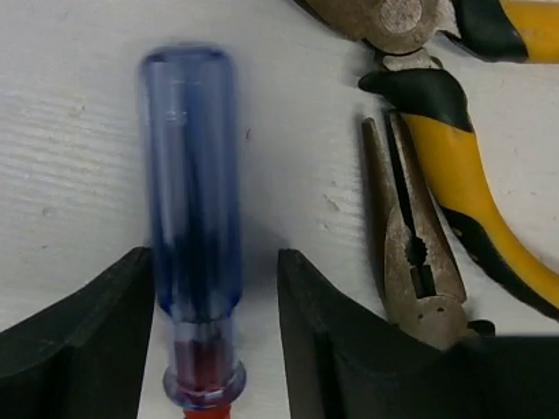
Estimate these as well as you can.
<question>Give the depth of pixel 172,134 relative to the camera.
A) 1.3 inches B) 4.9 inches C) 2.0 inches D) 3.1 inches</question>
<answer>B) 4.9 inches</answer>
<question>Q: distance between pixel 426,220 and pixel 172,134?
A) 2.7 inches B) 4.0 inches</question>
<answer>A) 2.7 inches</answer>
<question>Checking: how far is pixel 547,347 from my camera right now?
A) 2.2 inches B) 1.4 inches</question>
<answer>B) 1.4 inches</answer>
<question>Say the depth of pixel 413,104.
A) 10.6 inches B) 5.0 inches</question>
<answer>B) 5.0 inches</answer>
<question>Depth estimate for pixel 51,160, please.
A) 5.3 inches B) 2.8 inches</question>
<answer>A) 5.3 inches</answer>
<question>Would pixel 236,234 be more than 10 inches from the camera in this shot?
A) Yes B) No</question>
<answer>B) No</answer>
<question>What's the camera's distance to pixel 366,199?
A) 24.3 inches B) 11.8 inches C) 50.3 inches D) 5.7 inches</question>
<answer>D) 5.7 inches</answer>
